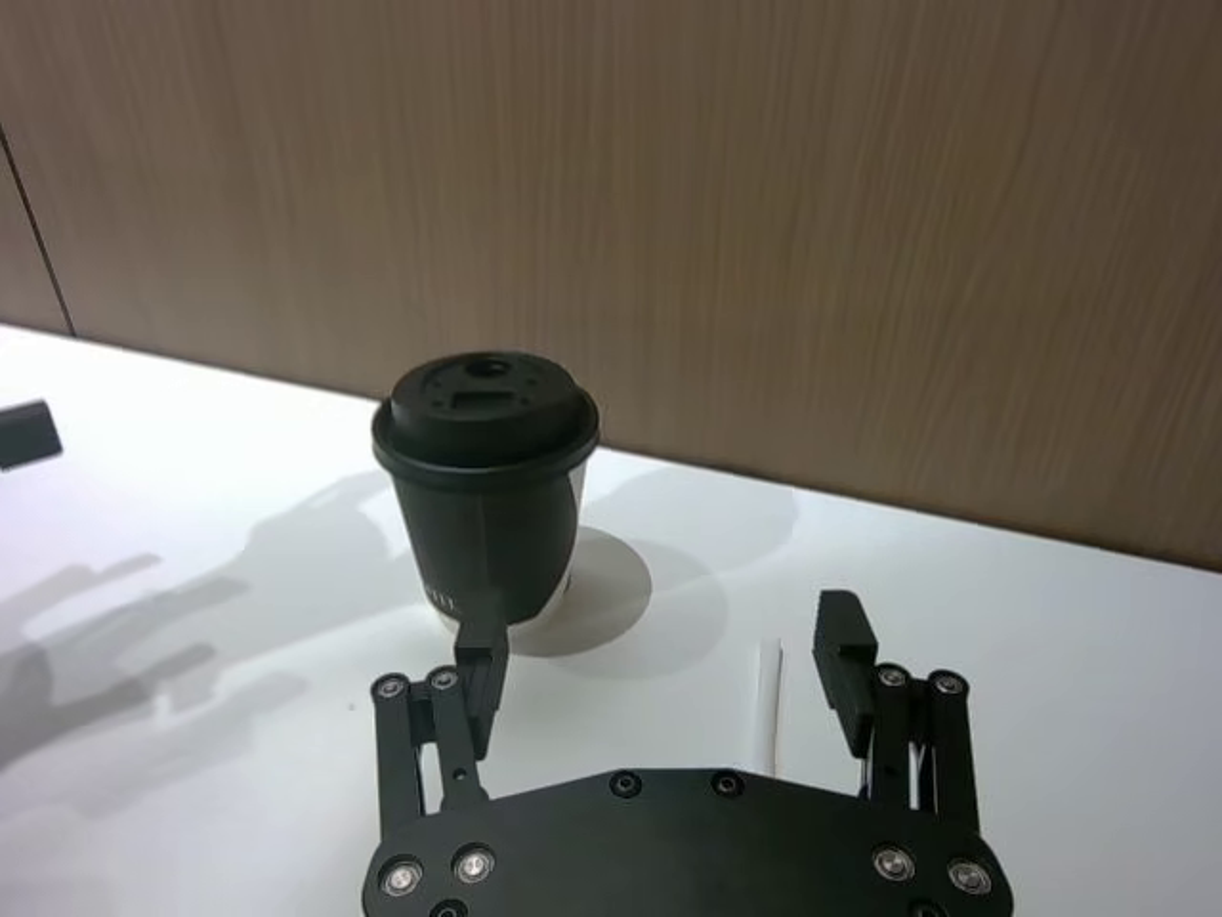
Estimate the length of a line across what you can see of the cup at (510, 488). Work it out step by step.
Actual size ≈ 7.1 cm
Endpoints: (392, 476), (579, 495)
Size in the image = √((579 − 392)² + (495 − 476)²) = 188 px
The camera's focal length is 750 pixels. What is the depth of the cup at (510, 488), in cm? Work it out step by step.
Depth = focal length × actual size ÷ size in the image = 750 × 7.1 ÷ 188 = 28.3 cm
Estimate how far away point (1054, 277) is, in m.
0.34
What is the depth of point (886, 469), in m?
0.42
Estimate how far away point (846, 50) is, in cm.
32.8
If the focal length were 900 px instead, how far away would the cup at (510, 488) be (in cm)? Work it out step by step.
Depth = focal length × actual size ÷ size in the image = 900 × 7.1 ÷ 188 = 34.0 cm
